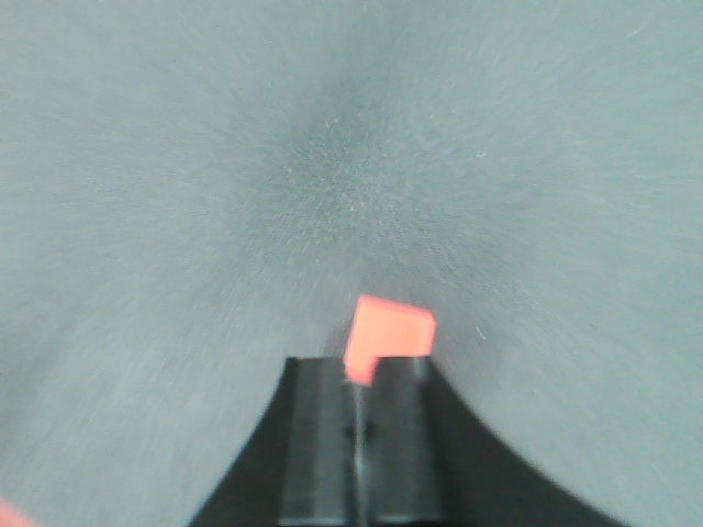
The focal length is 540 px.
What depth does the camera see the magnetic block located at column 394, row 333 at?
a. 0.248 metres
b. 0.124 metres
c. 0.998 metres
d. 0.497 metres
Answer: a
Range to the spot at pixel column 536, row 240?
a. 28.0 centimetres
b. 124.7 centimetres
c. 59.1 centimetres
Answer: a
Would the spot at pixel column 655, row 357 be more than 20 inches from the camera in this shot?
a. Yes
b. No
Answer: b
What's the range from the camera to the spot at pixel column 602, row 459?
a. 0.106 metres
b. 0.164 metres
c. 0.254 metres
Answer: c
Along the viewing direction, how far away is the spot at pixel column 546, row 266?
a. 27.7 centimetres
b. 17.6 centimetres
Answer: a
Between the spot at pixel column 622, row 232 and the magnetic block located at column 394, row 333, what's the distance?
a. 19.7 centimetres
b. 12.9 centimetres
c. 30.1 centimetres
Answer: b
